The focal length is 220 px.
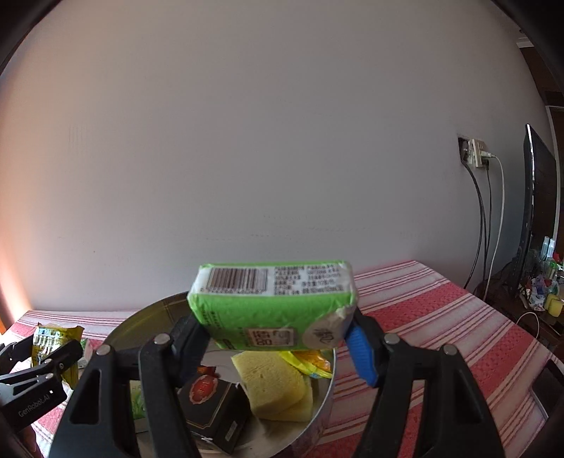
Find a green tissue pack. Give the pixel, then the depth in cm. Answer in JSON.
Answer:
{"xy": [271, 303], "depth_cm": 7.9}

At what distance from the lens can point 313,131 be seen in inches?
13.27

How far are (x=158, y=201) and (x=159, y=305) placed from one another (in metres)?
0.178

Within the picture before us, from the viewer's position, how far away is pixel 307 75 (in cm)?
30.5

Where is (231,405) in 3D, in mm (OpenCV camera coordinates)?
(-36, 131, 131)

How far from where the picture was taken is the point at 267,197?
1.174 feet

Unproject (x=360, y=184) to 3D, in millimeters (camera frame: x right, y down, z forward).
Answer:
(157, -103, 373)

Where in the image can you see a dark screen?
(535, 211)

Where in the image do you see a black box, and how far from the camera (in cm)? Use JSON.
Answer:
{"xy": [215, 405], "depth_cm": 12.7}

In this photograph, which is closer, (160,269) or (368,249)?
(160,269)

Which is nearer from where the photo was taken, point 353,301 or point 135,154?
point 353,301

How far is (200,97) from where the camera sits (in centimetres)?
29.4

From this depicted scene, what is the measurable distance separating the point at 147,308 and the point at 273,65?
44.8cm

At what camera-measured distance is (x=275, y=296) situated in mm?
80

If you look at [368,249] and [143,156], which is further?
[368,249]

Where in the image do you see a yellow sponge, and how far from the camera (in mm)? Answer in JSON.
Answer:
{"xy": [271, 386], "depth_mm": 149}

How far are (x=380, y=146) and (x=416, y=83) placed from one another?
0.228 meters

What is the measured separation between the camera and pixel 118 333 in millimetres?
204

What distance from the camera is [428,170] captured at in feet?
1.264

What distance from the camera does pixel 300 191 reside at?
1.190 feet

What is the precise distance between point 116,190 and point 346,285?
0.415 m
